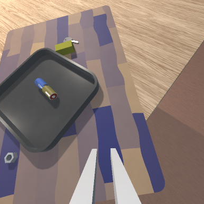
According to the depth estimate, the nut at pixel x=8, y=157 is 25.1 centimetres from the camera.
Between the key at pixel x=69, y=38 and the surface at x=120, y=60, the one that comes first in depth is the surface at x=120, y=60.
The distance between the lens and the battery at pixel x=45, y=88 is 28.0 centimetres.
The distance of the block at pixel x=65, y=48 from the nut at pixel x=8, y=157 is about 29.9 centimetres.
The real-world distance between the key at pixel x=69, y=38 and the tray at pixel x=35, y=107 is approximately 23.8 centimetres.
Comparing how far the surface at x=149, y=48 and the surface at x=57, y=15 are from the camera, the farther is the surface at x=57, y=15.
